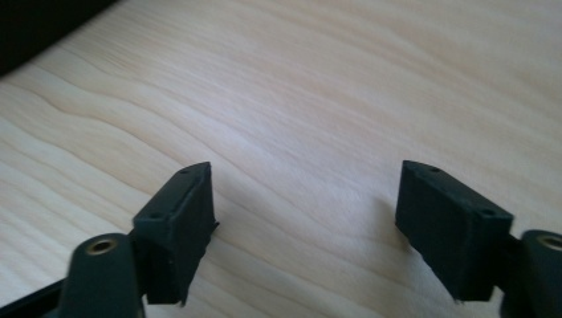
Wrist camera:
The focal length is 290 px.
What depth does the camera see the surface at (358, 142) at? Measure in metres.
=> 0.123 metres
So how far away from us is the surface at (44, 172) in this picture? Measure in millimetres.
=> 118 millimetres
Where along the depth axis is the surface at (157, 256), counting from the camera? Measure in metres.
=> 0.062 metres
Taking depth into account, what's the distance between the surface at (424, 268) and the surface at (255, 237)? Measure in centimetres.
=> 6.0 centimetres
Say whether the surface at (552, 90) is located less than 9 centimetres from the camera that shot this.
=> no
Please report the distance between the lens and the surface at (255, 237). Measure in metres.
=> 0.105 metres
